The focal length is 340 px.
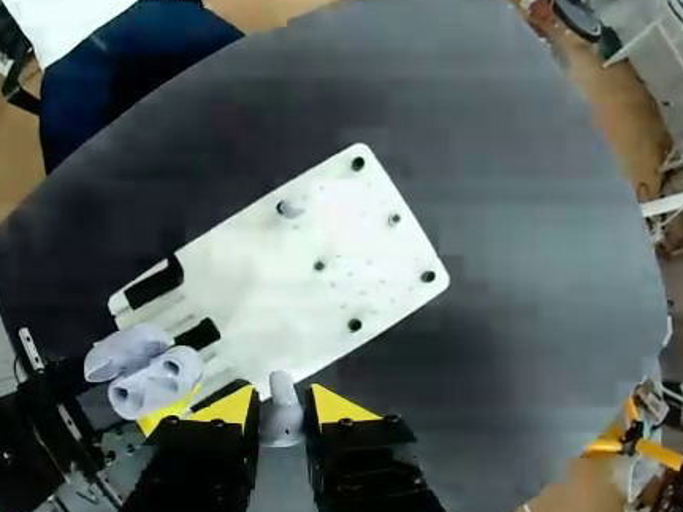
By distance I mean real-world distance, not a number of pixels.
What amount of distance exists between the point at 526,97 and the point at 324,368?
40.5 cm

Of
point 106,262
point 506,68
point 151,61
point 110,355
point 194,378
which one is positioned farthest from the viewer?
point 151,61

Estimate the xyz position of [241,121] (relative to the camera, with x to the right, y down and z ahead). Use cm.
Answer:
(-9.7, -13.7, 30.9)

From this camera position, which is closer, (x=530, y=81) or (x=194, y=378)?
(x=194, y=378)

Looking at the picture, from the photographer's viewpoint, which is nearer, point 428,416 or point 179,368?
point 179,368

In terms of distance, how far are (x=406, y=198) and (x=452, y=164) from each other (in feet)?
0.22

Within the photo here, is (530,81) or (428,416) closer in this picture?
(428,416)

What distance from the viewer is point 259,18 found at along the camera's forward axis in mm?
1121

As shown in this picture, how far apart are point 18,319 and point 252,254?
0.32 m

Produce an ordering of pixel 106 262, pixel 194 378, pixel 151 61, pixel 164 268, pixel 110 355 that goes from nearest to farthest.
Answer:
pixel 110 355 < pixel 194 378 < pixel 164 268 < pixel 106 262 < pixel 151 61

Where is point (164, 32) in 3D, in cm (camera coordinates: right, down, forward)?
(-37.2, -51.2, 55.0)

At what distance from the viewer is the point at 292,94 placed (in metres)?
0.32

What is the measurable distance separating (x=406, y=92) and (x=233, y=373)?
0.33m

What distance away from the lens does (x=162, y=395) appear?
13.2 cm

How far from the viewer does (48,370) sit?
0.14 metres

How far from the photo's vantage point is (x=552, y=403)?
319 millimetres

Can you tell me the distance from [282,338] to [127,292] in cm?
14.7

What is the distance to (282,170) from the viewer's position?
1.011 ft

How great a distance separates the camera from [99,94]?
0.55m

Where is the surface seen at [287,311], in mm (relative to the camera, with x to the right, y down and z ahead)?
(-47, 49, 290)

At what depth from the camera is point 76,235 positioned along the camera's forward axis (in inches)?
11.04

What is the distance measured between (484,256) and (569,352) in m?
0.18

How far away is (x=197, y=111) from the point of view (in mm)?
306
